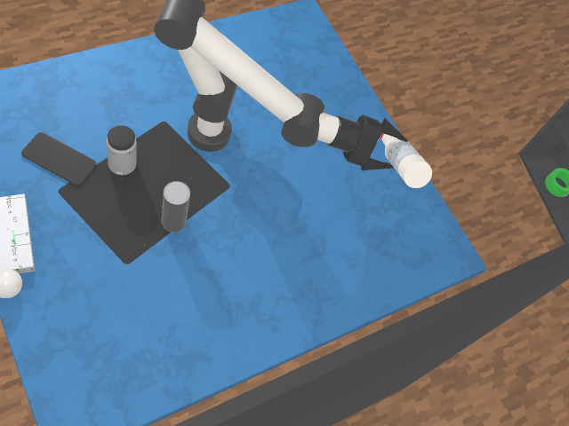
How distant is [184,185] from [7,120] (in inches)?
18.22

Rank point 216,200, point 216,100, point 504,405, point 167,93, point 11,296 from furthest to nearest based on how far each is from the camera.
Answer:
point 504,405 > point 167,93 > point 216,200 > point 216,100 > point 11,296

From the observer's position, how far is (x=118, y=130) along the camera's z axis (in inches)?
54.75

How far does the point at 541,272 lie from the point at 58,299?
2.934ft

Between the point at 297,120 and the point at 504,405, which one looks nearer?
the point at 297,120

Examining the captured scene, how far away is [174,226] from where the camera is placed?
140.5cm

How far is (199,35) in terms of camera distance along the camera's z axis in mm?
1255

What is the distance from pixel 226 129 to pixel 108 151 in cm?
27.9

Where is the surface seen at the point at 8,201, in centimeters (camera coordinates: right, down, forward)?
(-56.4, -2.3, 136.6)

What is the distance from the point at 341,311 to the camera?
142.4cm

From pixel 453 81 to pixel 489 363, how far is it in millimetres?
1206

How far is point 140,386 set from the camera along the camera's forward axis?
1.272m

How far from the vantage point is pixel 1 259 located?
1308mm

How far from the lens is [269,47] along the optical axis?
5.668 feet

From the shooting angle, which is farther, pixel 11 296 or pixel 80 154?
pixel 80 154

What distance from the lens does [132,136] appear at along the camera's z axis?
1.390 metres

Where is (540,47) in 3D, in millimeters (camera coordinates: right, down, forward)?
(1158, -748, 3017)
